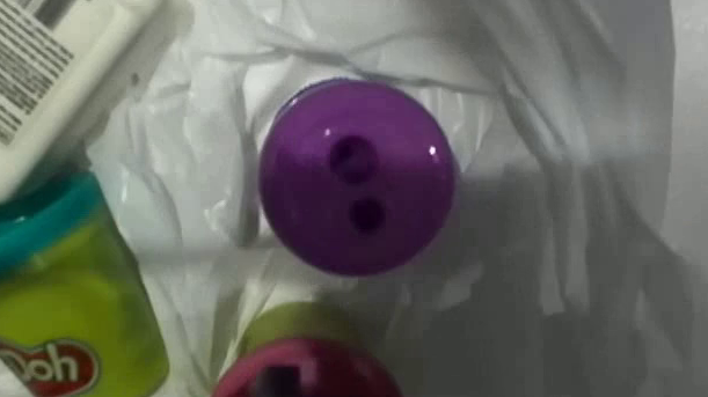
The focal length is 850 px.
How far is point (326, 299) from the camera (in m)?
0.250
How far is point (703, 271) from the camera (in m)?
0.266
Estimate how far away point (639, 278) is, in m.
0.193
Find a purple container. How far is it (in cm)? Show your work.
Location: (354, 156)
Edge pixels: (259, 167), (454, 189)
Size in pixels = √((454 - 259)² + (189 - 167)²) = 196 px
Actual size ≈ 4.5 cm
Depth = focal length × actual size / size in pixels = 850 × 4.5 / 196 = 19.5 cm
